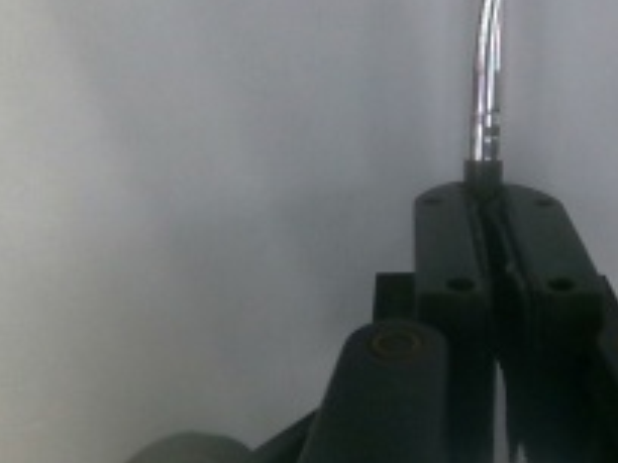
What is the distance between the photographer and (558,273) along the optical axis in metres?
0.070

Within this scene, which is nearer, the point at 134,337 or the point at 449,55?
the point at 449,55

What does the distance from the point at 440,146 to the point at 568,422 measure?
0.053 metres

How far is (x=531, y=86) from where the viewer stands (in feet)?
0.338

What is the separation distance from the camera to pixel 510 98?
0.104 meters

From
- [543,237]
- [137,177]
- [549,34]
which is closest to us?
[543,237]

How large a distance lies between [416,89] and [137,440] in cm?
8.4

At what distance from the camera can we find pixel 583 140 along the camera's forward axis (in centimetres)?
10.3

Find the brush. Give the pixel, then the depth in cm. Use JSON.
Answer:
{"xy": [489, 77], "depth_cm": 10.3}

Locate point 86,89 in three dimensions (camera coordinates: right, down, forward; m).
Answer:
(-0.037, -0.025, 0.120)

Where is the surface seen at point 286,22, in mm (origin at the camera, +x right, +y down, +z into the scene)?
(-4, -35, 110)

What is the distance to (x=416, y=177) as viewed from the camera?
0.111 metres

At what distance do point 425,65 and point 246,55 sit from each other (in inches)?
1.18

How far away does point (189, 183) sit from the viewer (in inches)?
4.71

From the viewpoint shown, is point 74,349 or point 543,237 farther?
point 74,349

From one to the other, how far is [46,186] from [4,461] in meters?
0.056

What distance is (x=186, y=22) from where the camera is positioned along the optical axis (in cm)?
11.3

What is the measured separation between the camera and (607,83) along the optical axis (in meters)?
0.100
